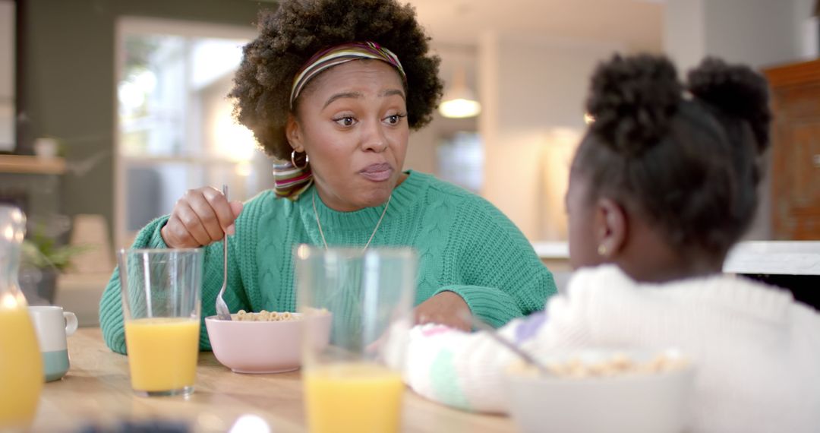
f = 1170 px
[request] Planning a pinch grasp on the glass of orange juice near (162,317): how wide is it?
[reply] Somewhere near 0.07 metres.
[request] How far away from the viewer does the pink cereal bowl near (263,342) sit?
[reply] Roughly 1.28 metres.
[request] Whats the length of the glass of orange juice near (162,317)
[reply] close to 0.14 metres
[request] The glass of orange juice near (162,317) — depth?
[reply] Roughly 1.16 metres from the viewpoint.
